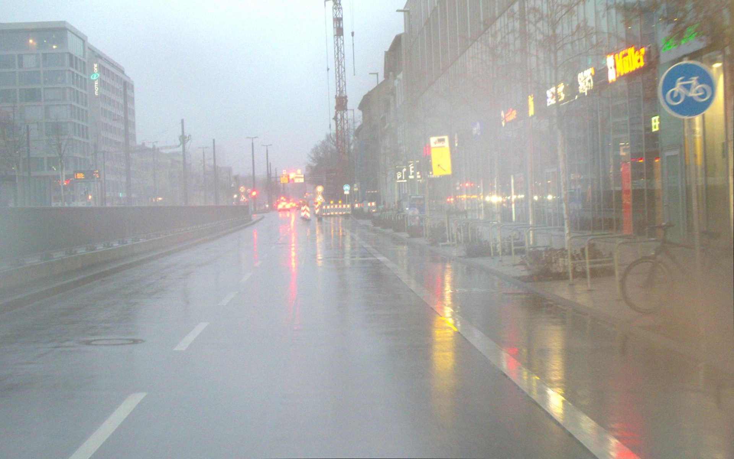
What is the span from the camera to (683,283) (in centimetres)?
1666

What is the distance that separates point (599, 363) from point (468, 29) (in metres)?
29.0

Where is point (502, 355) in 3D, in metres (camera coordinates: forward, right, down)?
(42.14, 4.43, 4.19)

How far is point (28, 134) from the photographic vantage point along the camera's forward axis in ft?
177

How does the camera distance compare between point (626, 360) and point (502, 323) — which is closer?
point (626, 360)

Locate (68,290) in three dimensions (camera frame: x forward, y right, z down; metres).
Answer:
(22.80, -5.15, 1.13)

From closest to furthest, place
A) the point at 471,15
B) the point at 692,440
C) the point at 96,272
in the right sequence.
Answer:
1. the point at 692,440
2. the point at 96,272
3. the point at 471,15

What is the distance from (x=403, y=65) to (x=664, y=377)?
26808 mm

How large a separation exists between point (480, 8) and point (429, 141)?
14.9 ft

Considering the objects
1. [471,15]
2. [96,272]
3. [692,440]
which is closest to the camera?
[692,440]

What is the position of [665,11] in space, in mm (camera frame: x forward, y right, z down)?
(13788, 3171, -2229)

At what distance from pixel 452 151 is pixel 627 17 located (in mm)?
28503

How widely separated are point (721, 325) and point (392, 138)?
28986 mm

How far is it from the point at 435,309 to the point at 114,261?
14730mm

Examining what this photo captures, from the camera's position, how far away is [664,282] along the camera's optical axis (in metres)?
13.9

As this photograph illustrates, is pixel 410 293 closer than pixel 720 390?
No

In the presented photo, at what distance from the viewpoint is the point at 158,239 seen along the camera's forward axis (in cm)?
3997

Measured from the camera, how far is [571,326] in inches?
552

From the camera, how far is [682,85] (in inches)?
544

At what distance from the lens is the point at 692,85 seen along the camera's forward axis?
1381cm

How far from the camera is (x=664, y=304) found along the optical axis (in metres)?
16.8

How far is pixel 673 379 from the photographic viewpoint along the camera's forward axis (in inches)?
547

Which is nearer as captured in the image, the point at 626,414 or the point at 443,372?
the point at 626,414
